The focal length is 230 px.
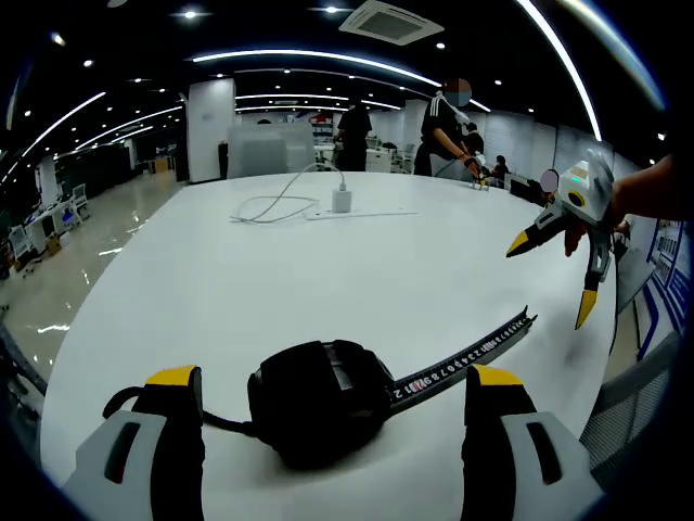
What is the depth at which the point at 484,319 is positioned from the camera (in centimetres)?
25.1

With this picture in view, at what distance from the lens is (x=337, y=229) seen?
462 millimetres

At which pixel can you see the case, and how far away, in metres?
(319, 402), 0.089 metres

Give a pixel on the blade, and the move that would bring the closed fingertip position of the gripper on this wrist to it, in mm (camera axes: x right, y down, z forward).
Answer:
[466, 353], offset (122, 30, 77)

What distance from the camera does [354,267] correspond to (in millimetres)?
343

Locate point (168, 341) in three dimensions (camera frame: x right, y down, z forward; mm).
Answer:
(-189, 84, 188)

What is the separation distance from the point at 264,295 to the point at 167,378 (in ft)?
0.68

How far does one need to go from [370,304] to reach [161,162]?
5.54 meters

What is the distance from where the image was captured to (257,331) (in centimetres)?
22.2

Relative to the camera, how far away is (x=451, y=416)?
149mm

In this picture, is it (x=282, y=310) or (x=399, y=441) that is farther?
(x=282, y=310)

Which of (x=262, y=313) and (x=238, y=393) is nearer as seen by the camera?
(x=238, y=393)

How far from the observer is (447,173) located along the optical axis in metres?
1.34

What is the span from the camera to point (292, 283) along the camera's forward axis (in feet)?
0.98

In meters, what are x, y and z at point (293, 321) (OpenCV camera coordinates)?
(-0.052, 0.062, 0.240)

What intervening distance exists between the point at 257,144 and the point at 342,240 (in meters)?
0.88

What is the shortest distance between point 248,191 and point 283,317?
2.013 feet

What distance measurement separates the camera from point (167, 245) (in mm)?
365

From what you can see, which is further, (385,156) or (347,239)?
(385,156)
